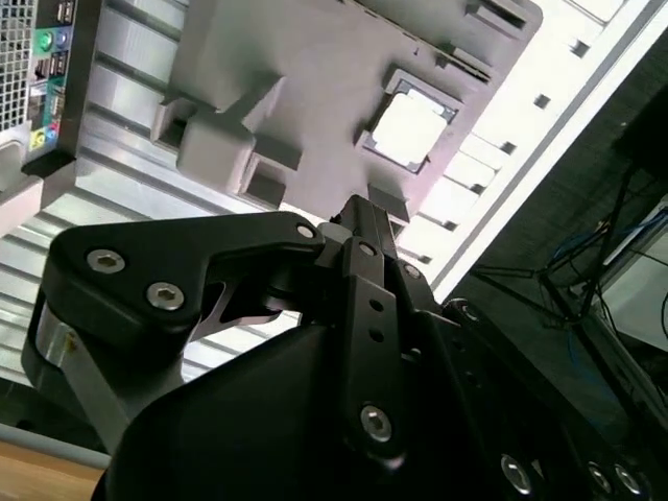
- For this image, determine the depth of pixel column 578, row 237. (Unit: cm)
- 130 cm
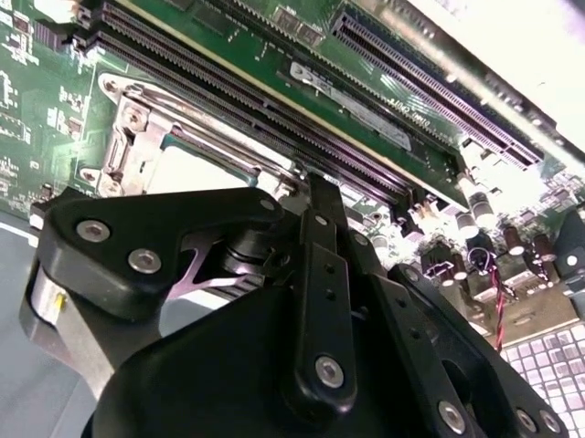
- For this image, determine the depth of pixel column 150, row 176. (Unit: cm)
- 16 cm
